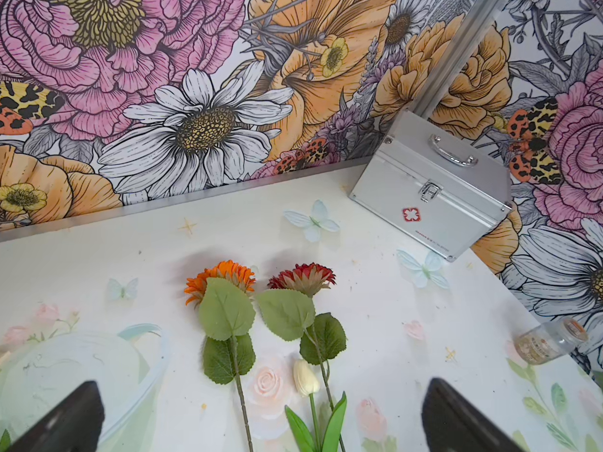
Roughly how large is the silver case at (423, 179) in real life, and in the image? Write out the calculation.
Actual size ≈ 25.3 cm
Edge pixels: (377, 150), (495, 225)
Size in the image = √((495 − 377)² + (225 − 150)²) = 140 px
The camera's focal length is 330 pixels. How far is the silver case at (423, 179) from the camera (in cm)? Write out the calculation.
Distance = focal length × actual size ÷ size in the image = 330 × 25.3 ÷ 140 = 59.6 cm
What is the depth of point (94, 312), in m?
0.441
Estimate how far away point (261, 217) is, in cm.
63.2
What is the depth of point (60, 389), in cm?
37.8
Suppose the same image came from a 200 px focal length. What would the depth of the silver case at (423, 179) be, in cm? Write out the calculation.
Distance = focal length × actual size ÷ size in the image = 200 × 25.3 ÷ 140 = 36.1 cm
